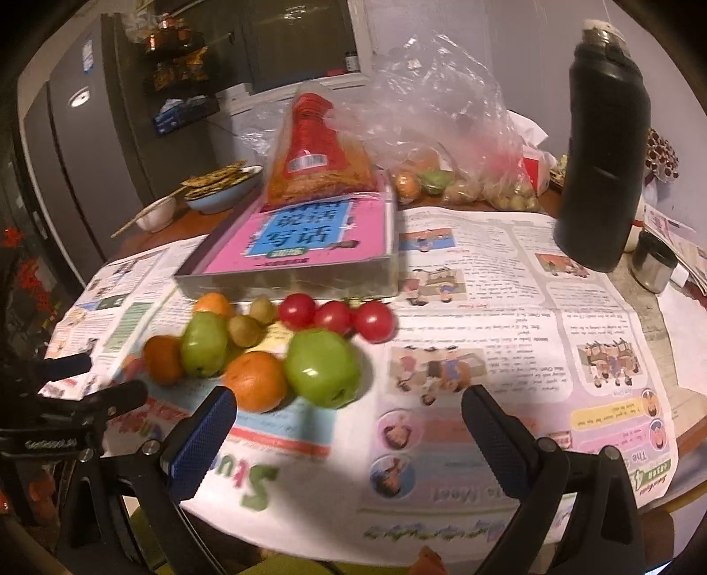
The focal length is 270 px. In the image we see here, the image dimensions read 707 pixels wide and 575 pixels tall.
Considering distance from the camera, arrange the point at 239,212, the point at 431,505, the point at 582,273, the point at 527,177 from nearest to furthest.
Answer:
the point at 431,505, the point at 582,273, the point at 527,177, the point at 239,212

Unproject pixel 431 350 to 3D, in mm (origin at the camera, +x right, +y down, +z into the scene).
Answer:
(57, 29, 185)

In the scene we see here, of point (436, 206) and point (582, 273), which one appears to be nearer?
point (582, 273)

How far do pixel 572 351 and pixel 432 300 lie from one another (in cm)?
12.8

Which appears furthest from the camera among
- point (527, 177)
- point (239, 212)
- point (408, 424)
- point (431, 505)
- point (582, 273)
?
point (239, 212)

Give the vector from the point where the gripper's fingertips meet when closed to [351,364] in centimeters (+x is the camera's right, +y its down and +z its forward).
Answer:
(-0.1, -0.6, 2.2)

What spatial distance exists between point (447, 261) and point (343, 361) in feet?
0.527

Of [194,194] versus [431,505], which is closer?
[431,505]

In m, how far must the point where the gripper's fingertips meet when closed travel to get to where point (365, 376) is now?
0.050

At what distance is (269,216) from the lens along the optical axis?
1.252 ft

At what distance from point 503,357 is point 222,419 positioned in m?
0.176

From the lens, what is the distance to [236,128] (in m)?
1.121

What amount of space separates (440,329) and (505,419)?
0.409 feet

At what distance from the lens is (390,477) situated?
12.7cm

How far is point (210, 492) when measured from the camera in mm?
124

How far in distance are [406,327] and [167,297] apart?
0.933 feet

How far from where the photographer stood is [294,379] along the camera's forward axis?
0.152m

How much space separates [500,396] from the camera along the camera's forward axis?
14.9 centimetres

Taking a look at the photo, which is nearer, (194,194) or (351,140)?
(351,140)

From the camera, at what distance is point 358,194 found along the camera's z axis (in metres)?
0.369

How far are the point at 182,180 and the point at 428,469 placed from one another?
135.4 centimetres

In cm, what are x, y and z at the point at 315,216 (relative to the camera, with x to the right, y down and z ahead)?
(-4.8, -12.5, 34.8)

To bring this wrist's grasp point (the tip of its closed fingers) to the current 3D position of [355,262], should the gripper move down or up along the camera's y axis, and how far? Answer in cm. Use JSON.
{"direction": "up", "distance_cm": 7.2}

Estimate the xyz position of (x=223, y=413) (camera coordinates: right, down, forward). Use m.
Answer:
(-0.049, 0.040, 0.091)

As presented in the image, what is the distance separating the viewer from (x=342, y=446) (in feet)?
0.473

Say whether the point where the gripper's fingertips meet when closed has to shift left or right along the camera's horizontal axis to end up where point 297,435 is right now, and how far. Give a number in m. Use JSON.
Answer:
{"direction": "left", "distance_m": 0.034}

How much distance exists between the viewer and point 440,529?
0.326 feet
